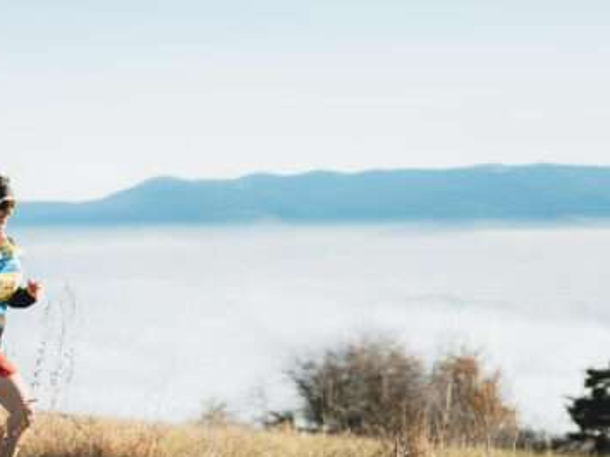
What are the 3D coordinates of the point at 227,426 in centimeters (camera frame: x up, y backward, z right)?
(-242, -1330, -94)

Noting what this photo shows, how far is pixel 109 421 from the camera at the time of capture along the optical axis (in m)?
10.9

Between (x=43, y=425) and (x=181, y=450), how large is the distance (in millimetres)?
1359

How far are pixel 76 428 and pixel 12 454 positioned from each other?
4.71 ft

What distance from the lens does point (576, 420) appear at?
41717mm

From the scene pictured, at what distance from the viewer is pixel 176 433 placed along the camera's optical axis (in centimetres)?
1067

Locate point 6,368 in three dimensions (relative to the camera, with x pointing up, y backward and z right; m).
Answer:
(-1.03, -7.95, -2.20)

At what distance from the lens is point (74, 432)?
9.50 m

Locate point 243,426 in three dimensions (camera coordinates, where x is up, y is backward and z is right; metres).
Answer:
(-2.57, -14.17, -0.80)

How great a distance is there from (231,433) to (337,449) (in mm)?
1847

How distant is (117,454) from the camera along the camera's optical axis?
9.15 metres

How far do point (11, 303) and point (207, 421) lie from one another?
6.77 m

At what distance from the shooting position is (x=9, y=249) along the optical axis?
8.28 metres

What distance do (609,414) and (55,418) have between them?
110 ft

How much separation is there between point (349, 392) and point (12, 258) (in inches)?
1431

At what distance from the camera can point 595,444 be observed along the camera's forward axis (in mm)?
38382

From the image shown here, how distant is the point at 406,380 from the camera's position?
4476cm

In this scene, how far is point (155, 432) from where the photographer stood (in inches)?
387
